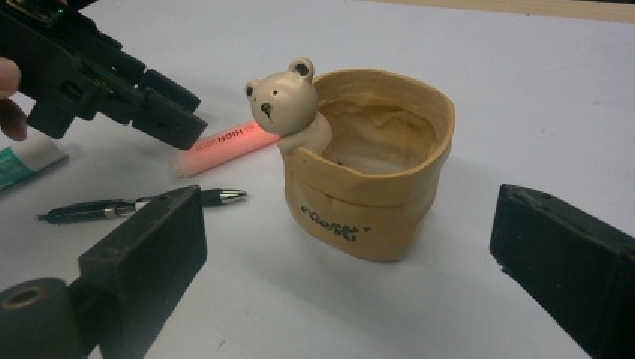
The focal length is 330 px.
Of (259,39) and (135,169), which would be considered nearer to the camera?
(135,169)

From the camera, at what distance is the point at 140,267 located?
0.064 metres

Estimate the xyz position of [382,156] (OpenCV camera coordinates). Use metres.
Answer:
(0.041, -0.015, 0.203)

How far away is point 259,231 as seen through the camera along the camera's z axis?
202 millimetres

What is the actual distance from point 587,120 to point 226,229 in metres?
0.253

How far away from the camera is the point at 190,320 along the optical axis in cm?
17.2

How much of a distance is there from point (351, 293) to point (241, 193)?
3.75 inches

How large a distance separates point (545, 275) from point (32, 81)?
0.213 metres

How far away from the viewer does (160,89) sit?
0.767 feet

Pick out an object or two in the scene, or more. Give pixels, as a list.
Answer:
- tan pot [375, 172]

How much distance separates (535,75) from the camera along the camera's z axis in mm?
256

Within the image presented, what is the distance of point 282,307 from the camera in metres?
0.170

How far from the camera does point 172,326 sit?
0.171m

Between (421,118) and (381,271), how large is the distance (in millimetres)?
82

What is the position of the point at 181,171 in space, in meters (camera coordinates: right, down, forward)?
(-0.096, -0.006, 0.232)

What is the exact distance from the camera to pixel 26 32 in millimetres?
143

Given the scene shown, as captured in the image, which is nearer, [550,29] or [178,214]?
[178,214]

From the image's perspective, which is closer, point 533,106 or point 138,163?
point 533,106
